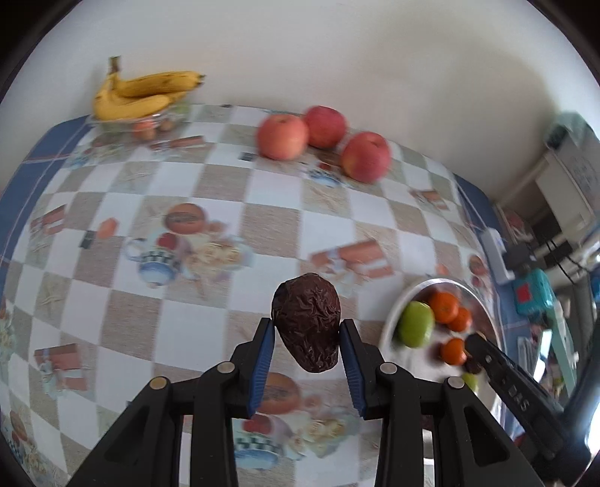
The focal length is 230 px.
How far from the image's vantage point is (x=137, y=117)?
0.725 ft

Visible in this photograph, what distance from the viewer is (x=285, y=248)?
245 mm

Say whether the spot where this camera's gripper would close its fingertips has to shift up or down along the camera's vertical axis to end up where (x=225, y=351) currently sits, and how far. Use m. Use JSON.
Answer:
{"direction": "down", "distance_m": 0.044}

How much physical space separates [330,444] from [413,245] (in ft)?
0.864

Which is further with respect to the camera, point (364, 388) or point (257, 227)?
point (257, 227)

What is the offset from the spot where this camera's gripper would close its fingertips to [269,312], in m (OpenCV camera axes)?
(-0.033, 0.012, 0.083)

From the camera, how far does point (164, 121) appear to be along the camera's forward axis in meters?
0.250

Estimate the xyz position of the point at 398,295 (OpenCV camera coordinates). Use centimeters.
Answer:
(11.3, 3.8, 25.8)

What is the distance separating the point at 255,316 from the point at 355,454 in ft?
0.576

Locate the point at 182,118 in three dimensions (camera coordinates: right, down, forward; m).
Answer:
(-0.206, -0.245, 0.293)

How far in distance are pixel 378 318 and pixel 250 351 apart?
18.8 centimetres

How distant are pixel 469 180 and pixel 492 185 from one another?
0.321 ft

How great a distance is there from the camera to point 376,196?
12.62 inches

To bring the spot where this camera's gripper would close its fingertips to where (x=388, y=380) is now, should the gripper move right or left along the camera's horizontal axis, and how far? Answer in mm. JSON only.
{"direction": "right", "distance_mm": 29}

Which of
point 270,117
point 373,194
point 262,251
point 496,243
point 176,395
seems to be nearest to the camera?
point 176,395

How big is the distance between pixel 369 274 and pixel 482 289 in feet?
0.762

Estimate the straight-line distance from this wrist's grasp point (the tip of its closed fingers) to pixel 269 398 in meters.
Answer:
0.102

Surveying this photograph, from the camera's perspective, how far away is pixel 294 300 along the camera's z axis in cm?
10.9

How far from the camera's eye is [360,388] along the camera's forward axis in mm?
69

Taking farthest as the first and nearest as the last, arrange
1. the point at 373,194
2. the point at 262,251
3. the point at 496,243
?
the point at 496,243
the point at 373,194
the point at 262,251

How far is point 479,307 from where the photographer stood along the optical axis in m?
0.255

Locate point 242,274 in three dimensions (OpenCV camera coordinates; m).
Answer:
(-0.061, 0.011, 0.223)

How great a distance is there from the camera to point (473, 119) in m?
0.327

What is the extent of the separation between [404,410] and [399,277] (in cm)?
23.4

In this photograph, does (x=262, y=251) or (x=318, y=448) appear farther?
(x=262, y=251)

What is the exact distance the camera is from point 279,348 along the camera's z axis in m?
0.202
